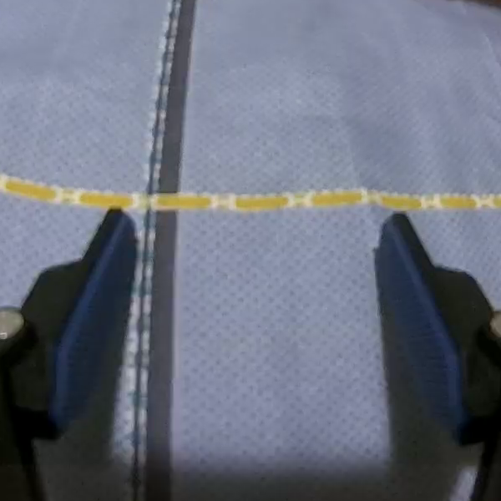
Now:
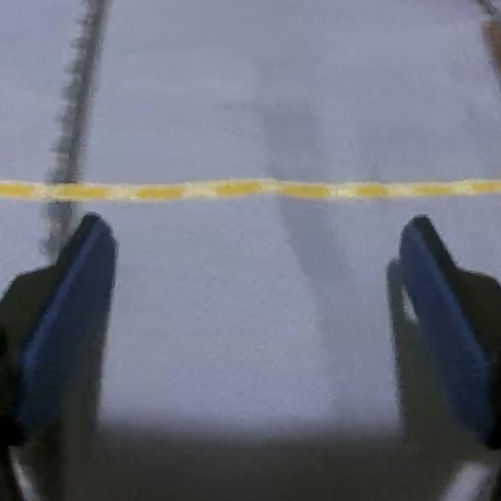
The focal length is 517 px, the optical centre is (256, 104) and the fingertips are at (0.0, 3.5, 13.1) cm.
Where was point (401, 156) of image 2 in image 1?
[475, 170]
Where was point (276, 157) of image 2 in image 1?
[367, 169]
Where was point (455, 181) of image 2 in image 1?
out of view
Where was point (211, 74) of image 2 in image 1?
[296, 89]
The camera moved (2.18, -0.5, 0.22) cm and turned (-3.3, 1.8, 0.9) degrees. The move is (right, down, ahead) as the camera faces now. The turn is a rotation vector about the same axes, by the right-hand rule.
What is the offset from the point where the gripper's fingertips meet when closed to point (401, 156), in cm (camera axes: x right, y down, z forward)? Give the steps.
In image 1: (475, 170)
Lens distortion: too large to triangulate
Depth by eye ≈ 15.7 cm
Right of the camera = (x - centre x) * depth / focal length = (401 - 256) * 15.7 / 517 = 4.4 cm
Down from the camera = (y - centre y) * depth / focal length = (156 - 104) * 15.7 / 517 = 1.6 cm
Offset = (right, down, depth) - fingertips = (4.4, 1.6, 15.7) - (0.0, 3.5, 13.1) = (4.4, -1.9, 2.6) cm
Would closing now pinch that exact spot? no
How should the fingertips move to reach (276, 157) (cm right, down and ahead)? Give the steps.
In image 1: (367, 169)
Lens distortion: small
With the camera's turn undone = (367, 169) rotated by (3.3, -1.8, -0.9) degrees = (350, 137)
Parallax in x = 350 - 276 = 74 px
Pixels from centre = 350 - 256 = 94 px
Depth = (focal length * move right - pixels from centre * move ahead) / parallax = (517 * 2.18 - 94 * 0.22) / 74 = (1127.06 - 20.68) / 74 = 1106.38 / 74 = 15.0 cm
Right of the camera = (x - centre x) * depth / focal length = (276 - 256) * 15.0 / 517 = 0.6 cm
Down from the camera = (y - centre y) * depth / focal length = (157 - 104) * 15.0 / 517 = 1.5 cm
Offset = (right, down, depth) - fingertips = (0.6, 1.5, 15.0) - (0.0, 3.5, 13.1) = (0.6, -2.0, 1.9) cm
Would closing now pinch that exact spot? no
